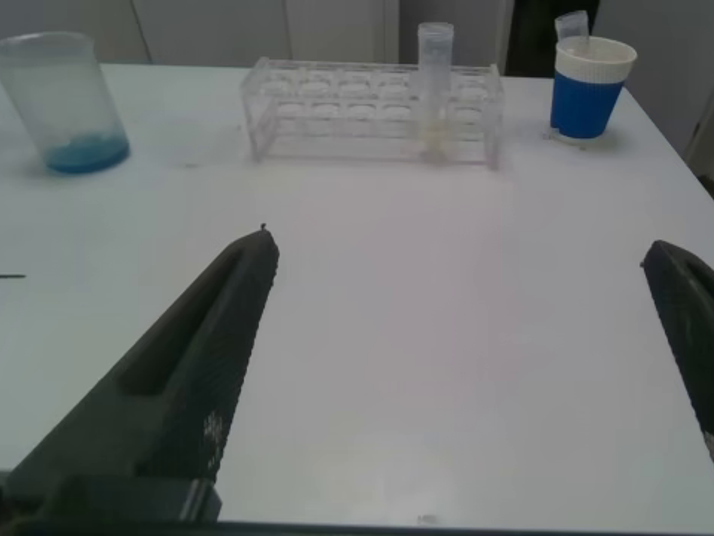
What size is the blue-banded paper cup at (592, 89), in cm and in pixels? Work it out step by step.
Physical size: about 10.2 cm
Edge pixels: (588, 137), (597, 38)
Apparent size = sqrt((597 - 588)^2 + (137 - 38)^2) = 99 px
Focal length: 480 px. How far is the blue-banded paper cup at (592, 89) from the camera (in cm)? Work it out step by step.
Depth = focal length * physical size / apparent size = 480 * 10.2 / 99 = 49.5 cm
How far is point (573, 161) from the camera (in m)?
0.487
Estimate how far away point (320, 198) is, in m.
0.426
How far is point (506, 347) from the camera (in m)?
0.311
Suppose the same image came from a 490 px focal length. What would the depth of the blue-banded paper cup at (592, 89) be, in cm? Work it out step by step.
Depth = focal length * physical size / apparent size = 490 * 10.2 / 99 = 50.5 cm
